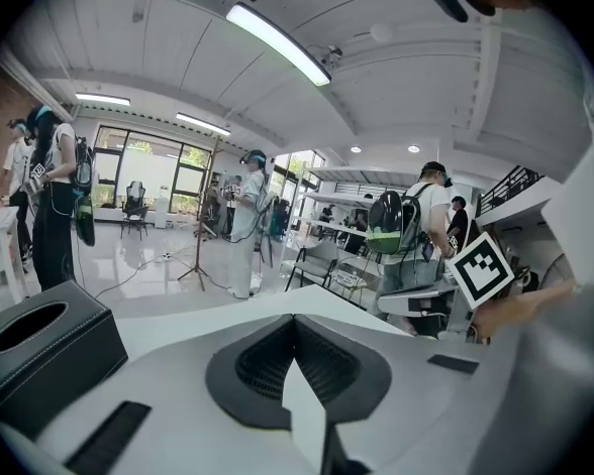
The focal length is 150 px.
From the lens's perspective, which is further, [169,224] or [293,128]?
[169,224]

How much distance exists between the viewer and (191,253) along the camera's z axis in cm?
233.5

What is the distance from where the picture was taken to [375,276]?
155.9cm

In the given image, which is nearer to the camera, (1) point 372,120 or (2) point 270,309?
(2) point 270,309

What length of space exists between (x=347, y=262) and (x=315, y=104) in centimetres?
244.6

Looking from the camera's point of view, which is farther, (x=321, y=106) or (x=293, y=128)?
(x=293, y=128)

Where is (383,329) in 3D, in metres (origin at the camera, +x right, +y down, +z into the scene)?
(0.257, 0.270, 0.373)

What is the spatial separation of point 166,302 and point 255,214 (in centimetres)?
123.6

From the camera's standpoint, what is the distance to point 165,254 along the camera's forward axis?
1.985 m

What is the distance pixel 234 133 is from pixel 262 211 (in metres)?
3.355

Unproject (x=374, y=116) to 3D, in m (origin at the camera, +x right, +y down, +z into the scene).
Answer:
(1.198, -1.880, 1.858)

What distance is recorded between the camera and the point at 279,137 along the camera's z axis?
3324 mm

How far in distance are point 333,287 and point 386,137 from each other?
8.132 ft

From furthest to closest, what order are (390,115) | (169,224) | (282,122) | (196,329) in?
(169,224) > (282,122) > (390,115) > (196,329)

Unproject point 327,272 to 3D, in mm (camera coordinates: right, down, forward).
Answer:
(354, 407, 1700)

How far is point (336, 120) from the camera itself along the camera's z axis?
2.240m

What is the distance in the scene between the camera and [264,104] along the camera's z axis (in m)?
2.124

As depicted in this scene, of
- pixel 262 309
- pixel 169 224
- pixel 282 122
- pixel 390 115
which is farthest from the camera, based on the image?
pixel 169 224

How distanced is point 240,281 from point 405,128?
3.147 m

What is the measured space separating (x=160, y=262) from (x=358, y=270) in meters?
2.680

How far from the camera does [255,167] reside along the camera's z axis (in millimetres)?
1399

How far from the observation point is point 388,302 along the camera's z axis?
0.220 meters

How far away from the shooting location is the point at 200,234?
148.4 centimetres
